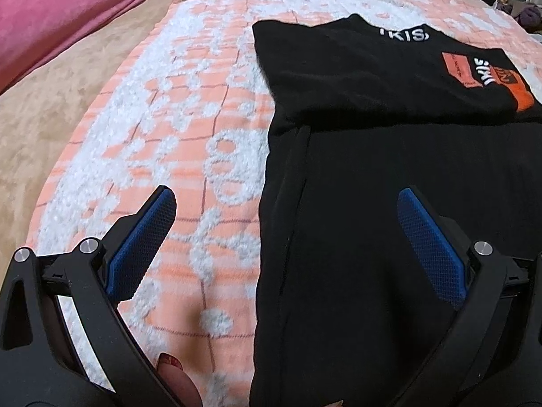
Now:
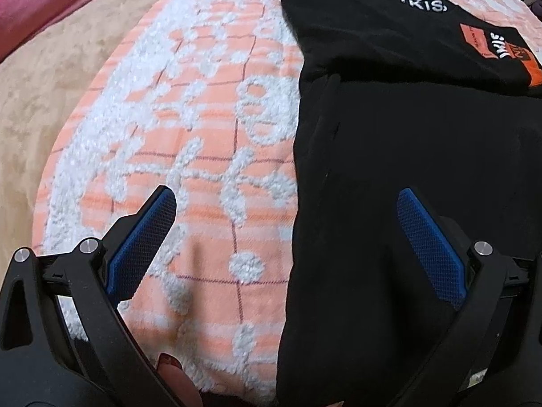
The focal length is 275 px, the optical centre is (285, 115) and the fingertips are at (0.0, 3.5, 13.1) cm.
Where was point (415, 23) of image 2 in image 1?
[393, 59]
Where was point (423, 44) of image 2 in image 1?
[400, 83]
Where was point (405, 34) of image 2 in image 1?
[381, 73]
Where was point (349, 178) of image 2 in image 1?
[313, 238]
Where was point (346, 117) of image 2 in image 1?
[314, 173]
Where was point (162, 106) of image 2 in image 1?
[136, 163]
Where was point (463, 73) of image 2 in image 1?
[442, 110]
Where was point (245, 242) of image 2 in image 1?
[213, 299]
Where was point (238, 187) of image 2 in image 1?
[206, 247]
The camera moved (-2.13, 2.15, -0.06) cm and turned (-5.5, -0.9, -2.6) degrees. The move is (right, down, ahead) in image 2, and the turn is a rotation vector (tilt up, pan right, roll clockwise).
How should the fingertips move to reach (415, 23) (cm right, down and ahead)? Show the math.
Match in image 1: (393, 59)
Lens distortion: too large to triangulate
Depth by eye ~ 27.7 cm
Right of the camera ~ 14.9 cm
Down from the camera ~ -10.4 cm
From the fingertips = (right, down, depth) - fingertips = (14.9, -10.4, 27.7) - (0.0, 3.5, 13.1) = (14.9, -13.9, 14.6) cm
Would closing now pinch that exact spot? no
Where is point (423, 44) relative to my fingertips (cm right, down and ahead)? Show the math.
Match in image 1: (400, 83)
Lens distortion: too large to triangulate
Depth by eye ~ 24.5 cm
Right of the camera ~ 14.0 cm
Down from the camera ~ -7.1 cm
From the fingertips = (right, down, depth) - fingertips = (14.0, -7.1, 24.5) - (0.0, 3.5, 13.1) = (14.0, -10.6, 11.4) cm
Would closing now pinch that exact spot? no
